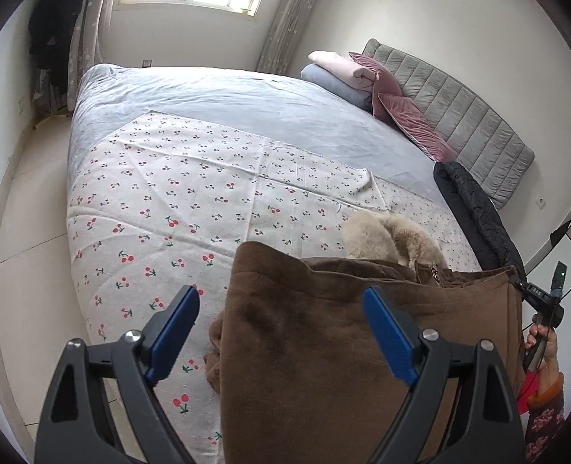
Which would the camera see as farther away: the spot at x=283, y=186 or the spot at x=176, y=243? Reply in plain English.
Farther: the spot at x=283, y=186
Now find how far the spot at x=283, y=186 is from the spot at x=379, y=301. Reply in plain English.
Approximately 12.0 in.
Is distance camera to the spot at x=187, y=392 smaller than 10 in? Reply YES or NO.
YES
Would the spot at x=208, y=377 be more than 9 in from the camera in this shot? Reply YES or NO.
NO
